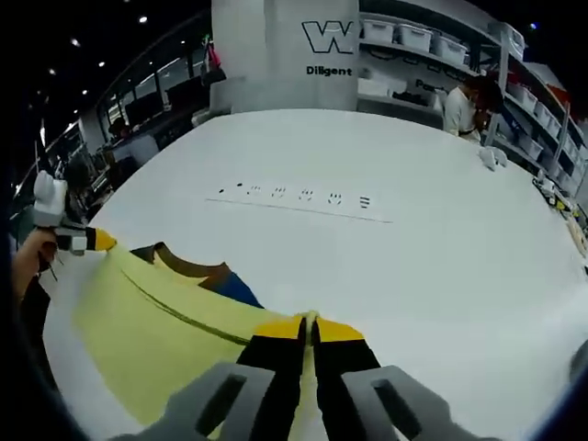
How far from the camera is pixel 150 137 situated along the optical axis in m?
1.262

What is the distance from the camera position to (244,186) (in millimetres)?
305

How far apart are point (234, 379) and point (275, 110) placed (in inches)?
34.31

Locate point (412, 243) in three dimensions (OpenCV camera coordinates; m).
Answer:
(0.131, 0.017, 0.208)

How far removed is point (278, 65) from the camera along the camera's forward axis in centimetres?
165.7

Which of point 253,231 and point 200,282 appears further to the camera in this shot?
point 253,231

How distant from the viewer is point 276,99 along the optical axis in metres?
0.760

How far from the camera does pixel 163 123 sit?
1.342 meters

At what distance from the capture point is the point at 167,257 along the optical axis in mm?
202

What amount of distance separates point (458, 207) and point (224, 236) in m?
0.366

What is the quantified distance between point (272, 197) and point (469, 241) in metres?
0.299

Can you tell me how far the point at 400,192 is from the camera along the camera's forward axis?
0.908 ft

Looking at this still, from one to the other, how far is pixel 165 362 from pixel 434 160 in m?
0.578

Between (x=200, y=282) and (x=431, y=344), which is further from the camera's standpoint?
(x=200, y=282)

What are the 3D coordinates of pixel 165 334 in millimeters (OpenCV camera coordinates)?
(-134, 101, 130)

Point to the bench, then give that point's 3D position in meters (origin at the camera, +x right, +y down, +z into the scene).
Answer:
[441,239], at (0.180, 0.012, 0.209)

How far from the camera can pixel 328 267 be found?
0.195 m

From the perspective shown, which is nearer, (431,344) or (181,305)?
(431,344)
